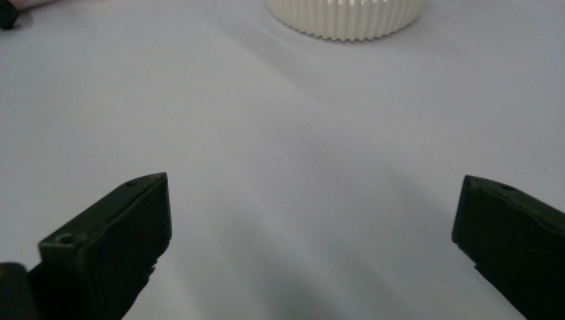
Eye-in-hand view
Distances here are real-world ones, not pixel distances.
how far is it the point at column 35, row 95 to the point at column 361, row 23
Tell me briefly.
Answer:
Just about 26.0 cm.
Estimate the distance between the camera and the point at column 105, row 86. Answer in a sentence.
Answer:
It's 22.6 cm away.
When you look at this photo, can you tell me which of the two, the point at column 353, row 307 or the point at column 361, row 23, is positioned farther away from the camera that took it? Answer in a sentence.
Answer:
The point at column 361, row 23 lies farther out.
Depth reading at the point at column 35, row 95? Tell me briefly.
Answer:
22.9 cm, roughly.
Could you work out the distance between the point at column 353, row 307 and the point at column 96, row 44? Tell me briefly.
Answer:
Looks like 29.6 cm.
